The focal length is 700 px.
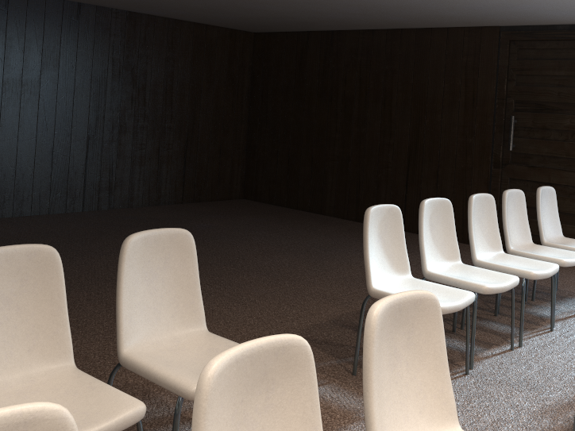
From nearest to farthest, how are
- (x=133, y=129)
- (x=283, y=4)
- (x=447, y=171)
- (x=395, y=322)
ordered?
(x=395, y=322), (x=283, y=4), (x=447, y=171), (x=133, y=129)

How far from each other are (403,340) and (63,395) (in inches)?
43.6

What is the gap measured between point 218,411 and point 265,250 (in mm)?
5389

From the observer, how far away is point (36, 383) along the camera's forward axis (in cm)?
245

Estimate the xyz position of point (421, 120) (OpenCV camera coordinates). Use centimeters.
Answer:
(160, -113, 821)

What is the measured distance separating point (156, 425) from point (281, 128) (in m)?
6.85

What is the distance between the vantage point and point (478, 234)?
16.3ft

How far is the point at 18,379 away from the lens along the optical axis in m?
2.44

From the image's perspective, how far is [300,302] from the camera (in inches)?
207

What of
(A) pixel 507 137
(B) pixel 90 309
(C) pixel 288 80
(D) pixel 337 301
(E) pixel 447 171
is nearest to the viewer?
(B) pixel 90 309

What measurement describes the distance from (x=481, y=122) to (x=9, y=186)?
525 cm

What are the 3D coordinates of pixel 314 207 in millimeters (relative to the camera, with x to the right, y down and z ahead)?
(368, -114, 9437)

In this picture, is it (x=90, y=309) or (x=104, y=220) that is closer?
(x=90, y=309)

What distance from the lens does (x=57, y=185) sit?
8.11 m

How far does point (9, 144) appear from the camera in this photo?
7603mm

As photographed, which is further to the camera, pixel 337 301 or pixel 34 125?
pixel 34 125

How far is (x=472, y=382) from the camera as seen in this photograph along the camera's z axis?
3.97 meters

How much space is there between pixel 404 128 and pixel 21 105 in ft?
14.5

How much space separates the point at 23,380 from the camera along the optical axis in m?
2.45

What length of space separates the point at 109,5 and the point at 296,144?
3.13 m

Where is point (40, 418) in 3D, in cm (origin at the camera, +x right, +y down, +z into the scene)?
(-42, 34, 128)

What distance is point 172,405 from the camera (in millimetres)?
3446

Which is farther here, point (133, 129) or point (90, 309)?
point (133, 129)
